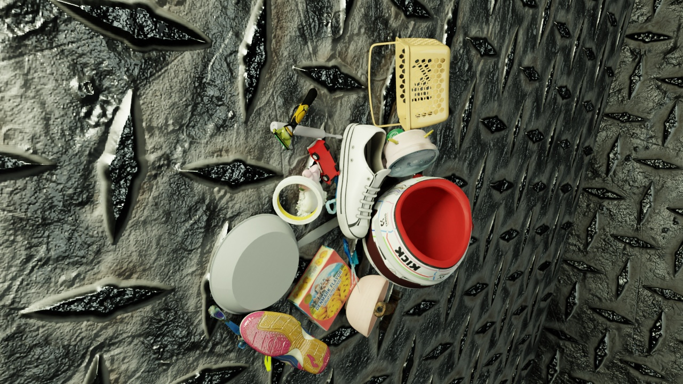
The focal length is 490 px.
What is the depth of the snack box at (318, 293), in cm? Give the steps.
Edges: (342, 259), (306, 315)
Actual size parallel to the image plane ≈ 14.8 cm
Apparent size = √((342 − 306)² + (315 − 259)²) = 67 px
Distance from the camera = focal length × actual size ÷ apparent size = 490 × 14.8 ÷ 67 = 108.2 cm
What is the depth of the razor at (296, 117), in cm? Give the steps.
Edges: (314, 87), (283, 146)
Actual size parallel to the image plane ≈ 12.0 cm
Apparent size = √((314 − 283)² + (146 − 87)²) = 67 px
Distance from the camera = focal length × actual size ÷ apparent size = 490 × 12.0 ÷ 67 = 87.8 cm
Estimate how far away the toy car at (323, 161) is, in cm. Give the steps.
Edges: (314, 141), (333, 180)
Actual size parallel to the image plane ≈ 8.8 cm
Apparent size = √((333 − 314)² + (180 − 141)²) = 43 px
Distance from the camera = focal length × actual size ÷ apparent size = 490 × 8.8 ÷ 43 = 100.3 cm
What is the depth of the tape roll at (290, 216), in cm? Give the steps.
Edges: (272, 200), (325, 200)
Actual size parallel to the image plane ≈ 9.9 cm
Apparent size = 325 − 272 = 53 px
Distance from the camera = focal length × actual size ÷ apparent size = 490 × 9.9 ÷ 53 = 91.5 cm
